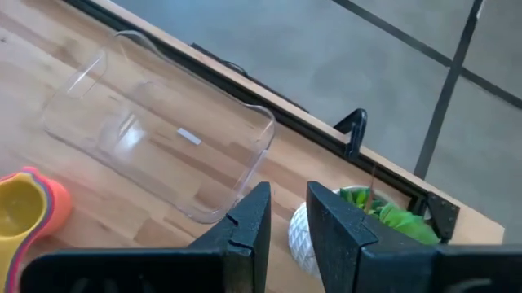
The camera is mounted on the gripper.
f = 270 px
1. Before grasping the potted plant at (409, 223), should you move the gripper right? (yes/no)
yes
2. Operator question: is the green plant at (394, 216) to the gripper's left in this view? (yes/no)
no
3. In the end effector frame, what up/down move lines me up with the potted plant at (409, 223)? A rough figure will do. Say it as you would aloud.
down: one hundred twenty-one millimetres
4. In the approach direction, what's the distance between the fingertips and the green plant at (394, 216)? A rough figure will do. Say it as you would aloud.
one hundred forty-eight millimetres
